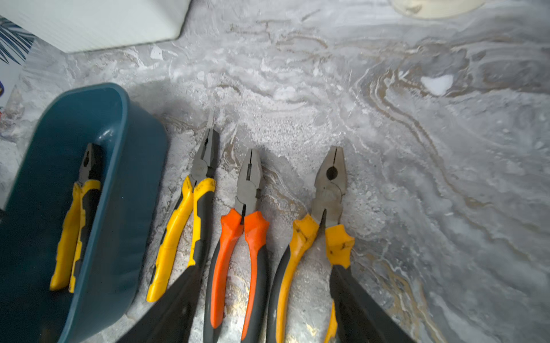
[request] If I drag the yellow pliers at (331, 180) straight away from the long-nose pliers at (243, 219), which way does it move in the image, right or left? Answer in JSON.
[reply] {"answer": "right"}
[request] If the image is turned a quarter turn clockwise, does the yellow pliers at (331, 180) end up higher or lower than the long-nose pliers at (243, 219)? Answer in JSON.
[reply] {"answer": "lower"}
